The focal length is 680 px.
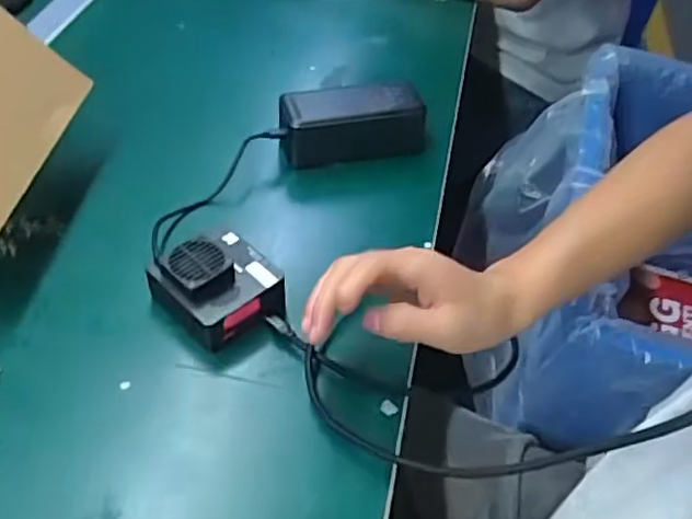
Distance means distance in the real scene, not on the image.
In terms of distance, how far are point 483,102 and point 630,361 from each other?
25.33 inches

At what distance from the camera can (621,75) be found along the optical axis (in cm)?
74.5

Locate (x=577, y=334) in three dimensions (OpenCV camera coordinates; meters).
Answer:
(0.175, 0.057, 0.518)

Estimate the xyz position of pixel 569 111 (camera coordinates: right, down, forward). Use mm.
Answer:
(236, -156, 720)

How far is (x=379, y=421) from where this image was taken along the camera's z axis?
0.463 metres

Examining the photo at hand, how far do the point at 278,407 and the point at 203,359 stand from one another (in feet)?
0.219

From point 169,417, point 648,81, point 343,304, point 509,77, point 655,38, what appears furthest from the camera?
point 655,38

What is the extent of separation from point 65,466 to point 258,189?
29.2 centimetres

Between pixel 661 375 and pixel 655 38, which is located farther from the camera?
pixel 655 38

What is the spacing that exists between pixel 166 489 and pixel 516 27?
2.843 feet

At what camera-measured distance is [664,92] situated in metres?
0.756

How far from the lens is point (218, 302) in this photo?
47.6cm

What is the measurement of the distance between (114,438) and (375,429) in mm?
170

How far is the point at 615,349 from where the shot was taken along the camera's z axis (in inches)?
20.32

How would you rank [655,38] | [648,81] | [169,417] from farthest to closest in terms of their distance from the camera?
[655,38] → [648,81] → [169,417]

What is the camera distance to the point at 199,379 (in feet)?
1.557

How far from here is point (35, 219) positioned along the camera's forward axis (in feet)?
1.838

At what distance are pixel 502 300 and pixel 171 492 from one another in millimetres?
240

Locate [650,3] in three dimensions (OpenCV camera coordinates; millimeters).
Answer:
(747, -627, 1675)

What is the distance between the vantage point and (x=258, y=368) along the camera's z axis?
1.572ft

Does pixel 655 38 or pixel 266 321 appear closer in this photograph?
pixel 266 321

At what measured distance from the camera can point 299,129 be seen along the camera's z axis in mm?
604
